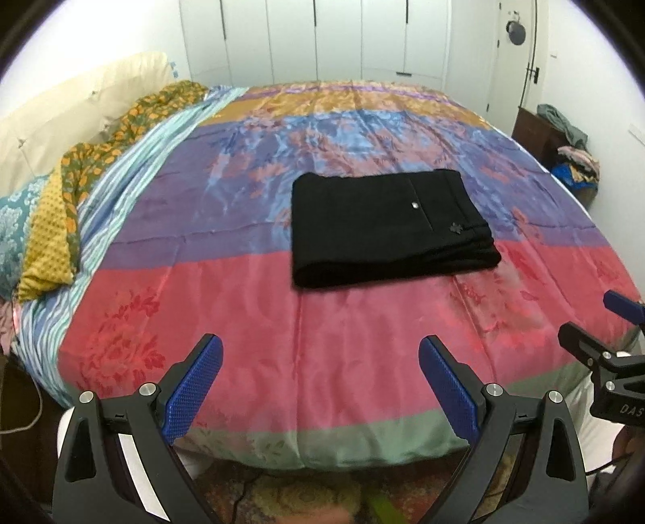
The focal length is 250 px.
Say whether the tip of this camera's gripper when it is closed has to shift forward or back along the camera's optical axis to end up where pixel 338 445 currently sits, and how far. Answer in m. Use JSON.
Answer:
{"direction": "forward", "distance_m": 0.050}

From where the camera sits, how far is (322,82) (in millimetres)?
1072

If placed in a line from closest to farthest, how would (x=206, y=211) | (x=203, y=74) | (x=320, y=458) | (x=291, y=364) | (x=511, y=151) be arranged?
(x=320, y=458)
(x=291, y=364)
(x=206, y=211)
(x=511, y=151)
(x=203, y=74)

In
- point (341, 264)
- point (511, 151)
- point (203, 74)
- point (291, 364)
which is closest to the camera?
point (291, 364)

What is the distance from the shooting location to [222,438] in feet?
0.597

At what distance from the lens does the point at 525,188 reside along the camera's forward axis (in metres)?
0.416

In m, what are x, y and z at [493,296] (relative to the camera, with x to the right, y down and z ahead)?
(0.223, 0.039, 0.262)

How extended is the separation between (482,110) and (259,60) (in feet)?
7.074

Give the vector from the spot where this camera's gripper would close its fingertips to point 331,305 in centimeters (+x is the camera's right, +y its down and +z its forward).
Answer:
(1.1, 0.9, 14.8)

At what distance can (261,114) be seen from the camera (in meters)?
0.741

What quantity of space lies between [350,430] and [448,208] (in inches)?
12.27

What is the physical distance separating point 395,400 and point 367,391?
0.093ft

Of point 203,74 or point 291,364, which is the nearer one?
point 291,364

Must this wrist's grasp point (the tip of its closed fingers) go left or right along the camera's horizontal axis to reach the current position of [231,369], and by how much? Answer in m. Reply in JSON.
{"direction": "left", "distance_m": 0.094}

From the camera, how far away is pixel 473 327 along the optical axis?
24.0cm

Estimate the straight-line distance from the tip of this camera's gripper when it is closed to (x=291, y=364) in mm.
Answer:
127

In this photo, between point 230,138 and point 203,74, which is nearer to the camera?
point 230,138

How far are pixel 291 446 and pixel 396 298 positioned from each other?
0.642 ft

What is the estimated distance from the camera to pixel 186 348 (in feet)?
0.801

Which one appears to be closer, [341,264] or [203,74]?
[341,264]

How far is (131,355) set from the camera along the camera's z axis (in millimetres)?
231

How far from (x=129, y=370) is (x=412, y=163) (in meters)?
0.612

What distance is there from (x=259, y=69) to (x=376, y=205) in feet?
6.418

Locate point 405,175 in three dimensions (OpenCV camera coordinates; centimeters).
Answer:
(13.9, -15.1, 37.2)

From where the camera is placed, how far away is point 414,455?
0.569ft

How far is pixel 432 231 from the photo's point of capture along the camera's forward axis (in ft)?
0.970

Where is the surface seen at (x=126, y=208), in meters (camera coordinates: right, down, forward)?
(-0.456, -0.136, 0.433)
